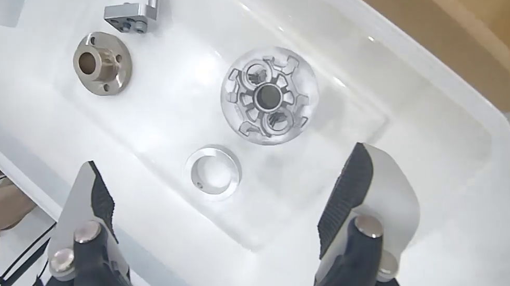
The flanged bushing is roughly 4.9 cm across.
Looking through the camera, the flanged bushing is about 21.6 cm away.
The z-distance from the camera to the small bracket is 19.2 cm.
The distance separating the flanged bushing located at (x=103, y=64) and the small bracket located at (x=137, y=9) is roughly 5.7 cm.
